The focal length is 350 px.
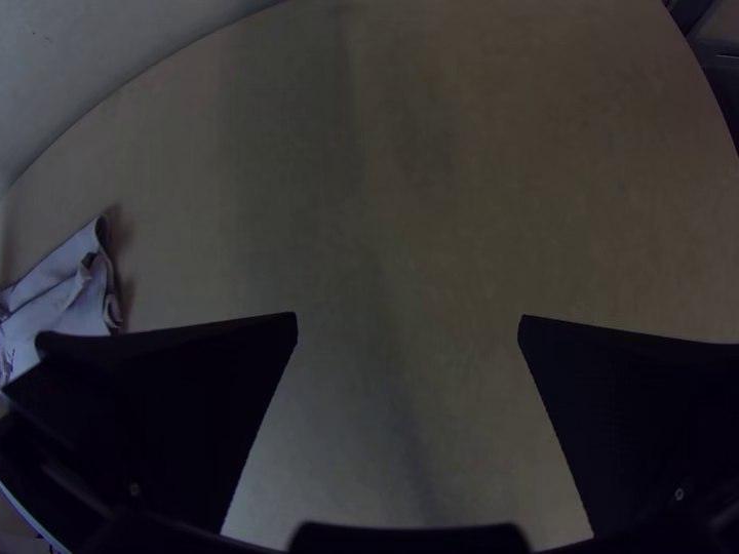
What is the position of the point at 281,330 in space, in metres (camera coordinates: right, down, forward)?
(-0.026, 0.016, 0.101)

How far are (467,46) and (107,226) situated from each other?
0.372 m

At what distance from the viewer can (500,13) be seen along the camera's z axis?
20.6 cm

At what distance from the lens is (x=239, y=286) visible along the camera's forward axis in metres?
0.247

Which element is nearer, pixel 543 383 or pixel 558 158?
pixel 543 383

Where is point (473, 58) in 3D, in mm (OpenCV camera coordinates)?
(73, -157, 212)

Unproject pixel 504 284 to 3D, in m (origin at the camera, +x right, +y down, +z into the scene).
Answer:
(0.083, 0.006, 0.208)

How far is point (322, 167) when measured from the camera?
23.5 cm

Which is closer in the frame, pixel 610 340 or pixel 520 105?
pixel 610 340

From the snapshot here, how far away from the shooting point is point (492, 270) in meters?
0.210

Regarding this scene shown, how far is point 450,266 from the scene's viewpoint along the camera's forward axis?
21.6 centimetres

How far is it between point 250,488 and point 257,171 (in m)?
0.257

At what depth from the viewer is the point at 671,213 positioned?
179mm

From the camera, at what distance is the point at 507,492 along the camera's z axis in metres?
0.204

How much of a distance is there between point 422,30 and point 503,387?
0.872 ft

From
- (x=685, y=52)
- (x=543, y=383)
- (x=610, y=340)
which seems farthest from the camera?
(x=685, y=52)

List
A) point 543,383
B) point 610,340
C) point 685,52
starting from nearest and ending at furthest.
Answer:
1. point 610,340
2. point 543,383
3. point 685,52

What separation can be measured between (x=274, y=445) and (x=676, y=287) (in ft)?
1.035

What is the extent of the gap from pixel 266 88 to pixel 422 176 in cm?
15.0

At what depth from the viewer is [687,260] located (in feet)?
0.577

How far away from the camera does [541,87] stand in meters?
0.201

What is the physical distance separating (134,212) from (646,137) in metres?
0.435

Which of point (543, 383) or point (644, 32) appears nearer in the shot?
point (543, 383)
